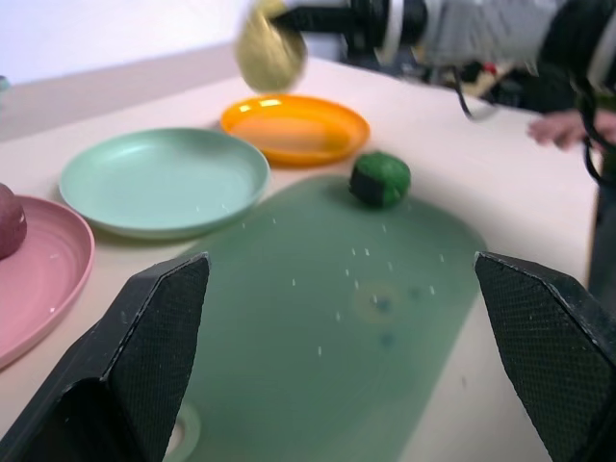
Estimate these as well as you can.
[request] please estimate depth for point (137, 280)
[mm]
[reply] approximately 74 mm
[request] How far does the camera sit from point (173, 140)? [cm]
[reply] approximately 42.9 cm
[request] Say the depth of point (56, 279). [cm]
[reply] approximately 26.8 cm
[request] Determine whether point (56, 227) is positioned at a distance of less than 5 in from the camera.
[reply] no
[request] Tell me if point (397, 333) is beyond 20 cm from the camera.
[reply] yes
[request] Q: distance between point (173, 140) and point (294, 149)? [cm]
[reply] approximately 14.0 cm
